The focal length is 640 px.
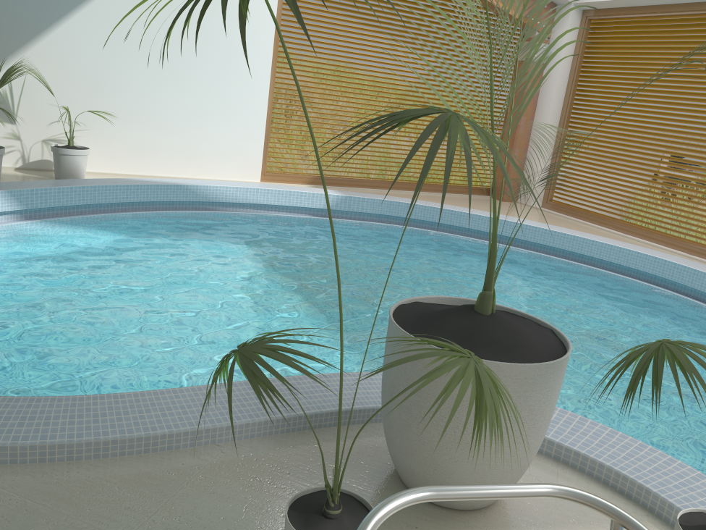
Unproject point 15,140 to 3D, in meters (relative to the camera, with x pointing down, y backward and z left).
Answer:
(-1.45, -7.43, 3.93)

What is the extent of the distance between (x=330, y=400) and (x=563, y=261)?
5749 millimetres

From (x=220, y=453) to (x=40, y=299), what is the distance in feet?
8.53

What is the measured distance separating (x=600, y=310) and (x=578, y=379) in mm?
1891

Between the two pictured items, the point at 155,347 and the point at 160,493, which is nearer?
the point at 160,493

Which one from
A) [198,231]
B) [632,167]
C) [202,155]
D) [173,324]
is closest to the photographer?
[173,324]

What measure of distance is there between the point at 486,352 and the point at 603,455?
984mm

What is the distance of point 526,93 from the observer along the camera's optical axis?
6.07ft

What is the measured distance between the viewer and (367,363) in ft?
13.6

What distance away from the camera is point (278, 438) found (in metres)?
2.64

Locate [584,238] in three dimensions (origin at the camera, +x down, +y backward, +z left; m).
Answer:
(-0.32, -7.75, -2.78)

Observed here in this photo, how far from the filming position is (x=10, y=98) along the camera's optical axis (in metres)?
7.28

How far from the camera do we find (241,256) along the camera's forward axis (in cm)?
615

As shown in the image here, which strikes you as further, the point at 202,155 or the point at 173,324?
the point at 202,155

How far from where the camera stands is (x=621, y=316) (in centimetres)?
591

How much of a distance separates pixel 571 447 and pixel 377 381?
2.98 ft

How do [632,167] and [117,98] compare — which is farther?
[632,167]

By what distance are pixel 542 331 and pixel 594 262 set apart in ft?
19.3

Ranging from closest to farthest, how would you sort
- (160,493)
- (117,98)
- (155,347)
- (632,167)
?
(160,493) → (155,347) → (117,98) → (632,167)

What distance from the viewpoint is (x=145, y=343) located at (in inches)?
156

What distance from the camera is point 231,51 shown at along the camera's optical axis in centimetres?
819

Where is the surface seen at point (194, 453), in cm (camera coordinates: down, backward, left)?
(72, -245, 61)

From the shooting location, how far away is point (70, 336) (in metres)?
3.91
